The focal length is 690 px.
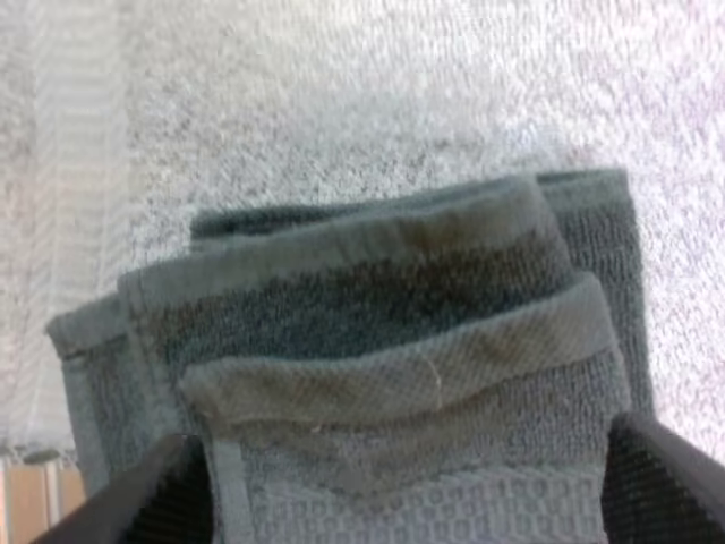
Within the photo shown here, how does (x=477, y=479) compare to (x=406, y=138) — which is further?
(x=406, y=138)

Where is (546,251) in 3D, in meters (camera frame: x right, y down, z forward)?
(0.044, -0.009, 0.179)

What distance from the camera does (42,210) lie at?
0.770 feet

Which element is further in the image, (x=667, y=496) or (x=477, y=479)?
(x=477, y=479)

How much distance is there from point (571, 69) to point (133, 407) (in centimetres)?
16.8

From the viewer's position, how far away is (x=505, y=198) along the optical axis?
6.90 inches

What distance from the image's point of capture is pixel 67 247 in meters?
0.24

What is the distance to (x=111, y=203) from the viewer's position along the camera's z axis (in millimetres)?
232

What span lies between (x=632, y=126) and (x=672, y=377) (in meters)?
0.08

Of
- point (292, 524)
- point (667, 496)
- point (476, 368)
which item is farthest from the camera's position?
point (292, 524)

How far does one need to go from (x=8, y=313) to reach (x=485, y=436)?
0.17 meters

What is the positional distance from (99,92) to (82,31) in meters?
0.02

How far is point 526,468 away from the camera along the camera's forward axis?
0.19 meters

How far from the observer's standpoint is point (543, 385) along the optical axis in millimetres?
185

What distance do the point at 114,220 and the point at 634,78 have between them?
0.17 m

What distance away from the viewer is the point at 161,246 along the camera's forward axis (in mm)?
231

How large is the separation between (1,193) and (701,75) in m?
0.23

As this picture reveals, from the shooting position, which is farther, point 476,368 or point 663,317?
point 663,317

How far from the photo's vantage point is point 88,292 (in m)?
0.24

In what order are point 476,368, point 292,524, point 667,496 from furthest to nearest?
point 292,524, point 476,368, point 667,496

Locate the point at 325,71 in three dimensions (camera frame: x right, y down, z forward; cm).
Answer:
(-1.6, -6.7, 21.7)

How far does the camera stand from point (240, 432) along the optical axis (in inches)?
7.94

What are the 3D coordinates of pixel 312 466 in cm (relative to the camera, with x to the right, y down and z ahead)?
(-1.9, 5.3, 20.0)
